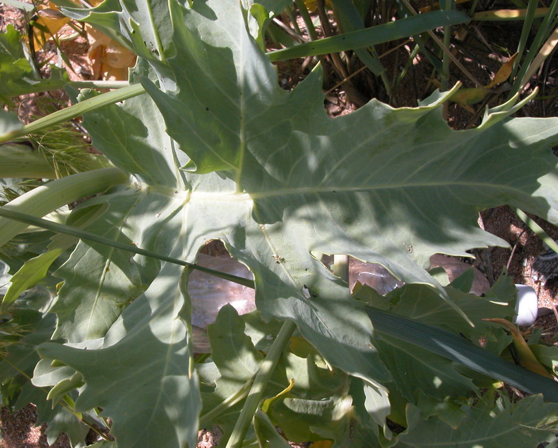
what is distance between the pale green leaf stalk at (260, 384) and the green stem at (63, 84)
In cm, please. 27.7 cm
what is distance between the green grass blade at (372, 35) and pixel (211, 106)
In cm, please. 13.1 cm
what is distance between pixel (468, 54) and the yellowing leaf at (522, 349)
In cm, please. 25.2 cm
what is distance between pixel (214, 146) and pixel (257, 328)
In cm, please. 16.9 cm
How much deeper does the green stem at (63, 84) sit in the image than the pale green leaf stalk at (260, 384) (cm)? 10.0 cm
